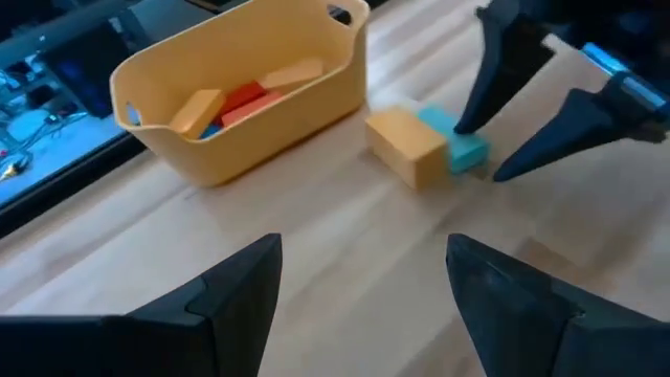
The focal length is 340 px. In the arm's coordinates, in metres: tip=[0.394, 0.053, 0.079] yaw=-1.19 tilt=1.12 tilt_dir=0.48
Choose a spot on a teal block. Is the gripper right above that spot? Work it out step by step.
Teal block: at (468, 147)
Going straight down, the gripper lands at: (395, 347)
Offset right in the image: about 0.066 m
Offset up in the image: about 0.119 m
Image right, in the arm's axes = (cos(yaw), sin(yaw)) = (cos(-1.19), sin(-1.19)) = (0.372, -0.928)
Image up, in the arm's axes = (-sin(yaw), cos(yaw)) = (0.928, 0.372)
Move = offset right * image right + offset up * image up = 0.066 * (0.372, -0.928) + 0.119 * (0.928, 0.372) = (0.135, -0.017) m
Goal = tip + move = (0.394, 0.053) + (0.135, -0.017) = (0.529, 0.036) m
Length of the move = sqrt(0.135^2 + (-0.017)^2) = 0.136 m
Lined up (within 0.02 m)? 0.136 >= 0.02, so no
